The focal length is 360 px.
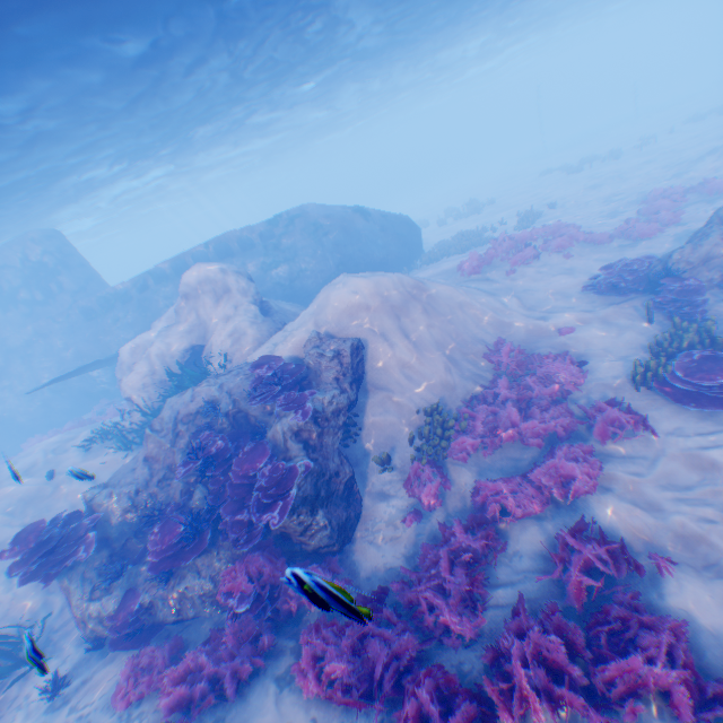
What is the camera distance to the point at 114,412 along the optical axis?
18625 millimetres

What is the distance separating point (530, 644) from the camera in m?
4.68

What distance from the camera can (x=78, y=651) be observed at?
8273 mm

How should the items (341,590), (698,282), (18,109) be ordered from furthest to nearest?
(18,109) > (698,282) > (341,590)

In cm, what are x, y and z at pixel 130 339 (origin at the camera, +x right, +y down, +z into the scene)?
(-1376, -131, 2153)

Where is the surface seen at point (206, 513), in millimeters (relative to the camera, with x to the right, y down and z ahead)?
(-3478, 3402, 8094)

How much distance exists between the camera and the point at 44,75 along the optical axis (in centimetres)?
1109

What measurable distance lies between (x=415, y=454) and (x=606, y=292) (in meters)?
9.00

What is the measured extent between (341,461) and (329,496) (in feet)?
2.92

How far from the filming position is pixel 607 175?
88.5 feet

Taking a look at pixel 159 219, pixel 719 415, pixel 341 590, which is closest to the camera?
pixel 341 590

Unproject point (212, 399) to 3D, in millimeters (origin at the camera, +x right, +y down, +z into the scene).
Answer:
(-4193, 1068, 10203)

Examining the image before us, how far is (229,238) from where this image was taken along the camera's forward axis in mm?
20797

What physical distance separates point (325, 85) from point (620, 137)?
34.6m

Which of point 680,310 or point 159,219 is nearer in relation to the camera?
point 680,310

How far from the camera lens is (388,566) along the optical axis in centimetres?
719

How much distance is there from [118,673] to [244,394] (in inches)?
247

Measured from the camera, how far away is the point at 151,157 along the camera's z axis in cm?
2414

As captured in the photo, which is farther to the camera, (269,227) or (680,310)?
(269,227)

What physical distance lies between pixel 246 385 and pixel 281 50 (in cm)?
1603

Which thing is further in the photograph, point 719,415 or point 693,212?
point 693,212

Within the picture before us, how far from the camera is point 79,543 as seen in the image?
817 cm

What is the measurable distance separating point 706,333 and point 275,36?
18.7m
